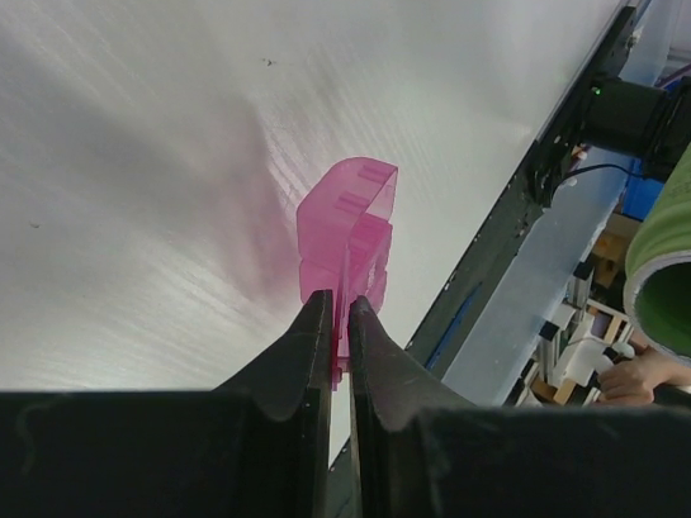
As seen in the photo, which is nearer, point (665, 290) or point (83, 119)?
point (83, 119)

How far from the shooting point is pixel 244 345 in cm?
22.2

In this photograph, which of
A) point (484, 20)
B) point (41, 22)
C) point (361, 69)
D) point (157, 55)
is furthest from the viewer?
point (484, 20)

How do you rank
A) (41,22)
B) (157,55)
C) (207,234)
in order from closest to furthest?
(41,22) → (157,55) → (207,234)

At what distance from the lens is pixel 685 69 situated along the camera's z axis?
2.367 feet

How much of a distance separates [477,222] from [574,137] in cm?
15.4

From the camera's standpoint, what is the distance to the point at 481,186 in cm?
36.8

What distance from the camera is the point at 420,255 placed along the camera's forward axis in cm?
33.4

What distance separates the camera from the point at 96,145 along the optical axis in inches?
5.11

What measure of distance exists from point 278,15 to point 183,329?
0.117 meters

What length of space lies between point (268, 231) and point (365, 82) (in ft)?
0.247

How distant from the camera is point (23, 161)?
117 mm

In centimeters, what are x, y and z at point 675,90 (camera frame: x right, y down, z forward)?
(27.9, -14.3, 41.6)

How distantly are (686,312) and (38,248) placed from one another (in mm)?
183

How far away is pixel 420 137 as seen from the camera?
0.265 metres

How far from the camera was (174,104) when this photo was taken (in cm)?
14.2

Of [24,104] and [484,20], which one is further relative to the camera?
[484,20]

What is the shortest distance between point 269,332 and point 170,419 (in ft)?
0.665

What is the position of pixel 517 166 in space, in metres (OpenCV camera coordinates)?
(0.145, -0.078, 0.416)

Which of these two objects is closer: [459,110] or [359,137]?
[359,137]

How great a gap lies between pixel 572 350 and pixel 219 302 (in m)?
1.039

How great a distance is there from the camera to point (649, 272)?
13.4 centimetres

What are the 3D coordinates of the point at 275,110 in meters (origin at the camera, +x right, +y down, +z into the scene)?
(-0.025, -0.053, 0.175)
